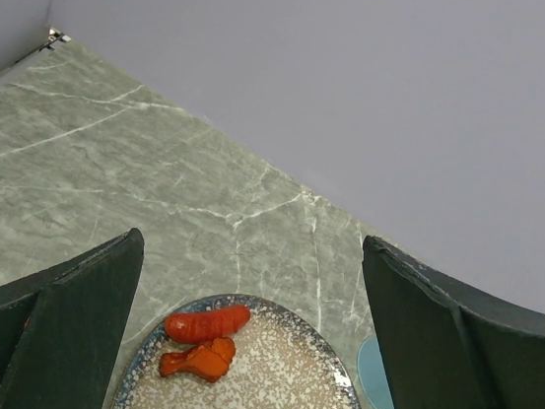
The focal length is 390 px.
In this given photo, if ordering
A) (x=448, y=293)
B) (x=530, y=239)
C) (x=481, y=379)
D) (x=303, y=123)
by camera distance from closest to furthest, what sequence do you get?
(x=481, y=379) < (x=448, y=293) < (x=303, y=123) < (x=530, y=239)

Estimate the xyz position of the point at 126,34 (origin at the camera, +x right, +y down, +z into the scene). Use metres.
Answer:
(-0.206, -0.239, 0.533)

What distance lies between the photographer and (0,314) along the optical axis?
71 mm

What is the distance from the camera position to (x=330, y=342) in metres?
0.493

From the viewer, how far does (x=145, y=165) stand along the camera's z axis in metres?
0.484

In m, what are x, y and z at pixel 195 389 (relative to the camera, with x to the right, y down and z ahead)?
(-0.071, 0.171, 0.358)

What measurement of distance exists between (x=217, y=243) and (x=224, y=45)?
27.1cm

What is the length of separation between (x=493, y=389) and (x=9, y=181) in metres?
0.434

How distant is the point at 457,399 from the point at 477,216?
2.133 feet

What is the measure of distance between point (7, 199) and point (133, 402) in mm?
225

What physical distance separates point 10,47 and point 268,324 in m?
0.472

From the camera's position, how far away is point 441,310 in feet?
0.276

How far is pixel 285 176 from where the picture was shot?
25.08 inches

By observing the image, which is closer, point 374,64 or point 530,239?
point 374,64

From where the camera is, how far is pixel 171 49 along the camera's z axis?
538 mm

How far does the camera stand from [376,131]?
575 mm

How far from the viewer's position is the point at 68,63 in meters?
0.507

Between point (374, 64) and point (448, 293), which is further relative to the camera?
point (374, 64)

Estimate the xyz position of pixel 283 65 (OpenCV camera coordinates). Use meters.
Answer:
(0.015, -0.193, 0.532)

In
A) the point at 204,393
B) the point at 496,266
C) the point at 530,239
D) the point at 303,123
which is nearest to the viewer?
the point at 204,393

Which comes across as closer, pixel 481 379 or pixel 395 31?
pixel 481 379

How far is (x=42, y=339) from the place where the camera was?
0.084 metres

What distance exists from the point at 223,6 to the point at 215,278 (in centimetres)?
34.5
